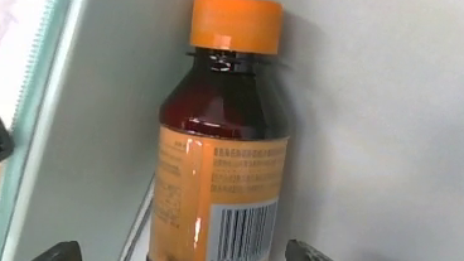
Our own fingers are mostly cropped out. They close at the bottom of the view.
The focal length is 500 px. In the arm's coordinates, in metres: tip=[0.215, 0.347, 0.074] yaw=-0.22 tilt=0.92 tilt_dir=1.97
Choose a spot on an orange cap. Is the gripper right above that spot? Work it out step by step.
Orange cap: pixel (243, 24)
Spot straight below the gripper: (201, 244)
Offset right in the picture ≈ 0.011 m
Offset up in the picture ≈ 0.066 m
Picture right, in the arm's axes = (cos(yaw), sin(yaw)) = (cos(-0.22), sin(-0.22)) = (0.976, -0.218)
Picture up, in the arm's axes = (-sin(yaw), cos(yaw)) = (0.218, 0.976)
Move = offset right · picture right + offset up · picture up = 0.011 · (0.976, -0.218) + 0.066 · (0.218, 0.976) = (0.025, 0.062) m
New position = tip + move = (0.215, 0.347) + (0.025, 0.062) = (0.240, 0.409) m
Length of the move = √(0.025² + 0.062²) = 0.067 m
Lined up (within 0.02 m)? 0.067 ≥ 0.02, so no
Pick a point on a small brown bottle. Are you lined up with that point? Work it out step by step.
Small brown bottle: pixel (223, 121)
Spot straight below the gripper: (201, 244)
Offset right in the picture ≈ 0.007 m
Offset up in the picture ≈ 0.038 m
Picture right, in the arm's axes = (cos(yaw), sin(yaw)) = (cos(-0.22), sin(-0.22)) = (0.976, -0.218)
Picture up, in the arm's axes = (-sin(yaw), cos(yaw)) = (0.218, 0.976)
Move = offset right · picture right + offset up · picture up = 0.007 · (0.976, -0.218) + 0.038 · (0.218, 0.976) = (0.015, 0.036) m
New position = tip + move = (0.215, 0.347) + (0.015, 0.036) = (0.230, 0.383) m
Length of the move = √(0.015² + 0.036²) = 0.039 m
Lined up (within 0.02 m)? 0.039 ≥ 0.02, so no
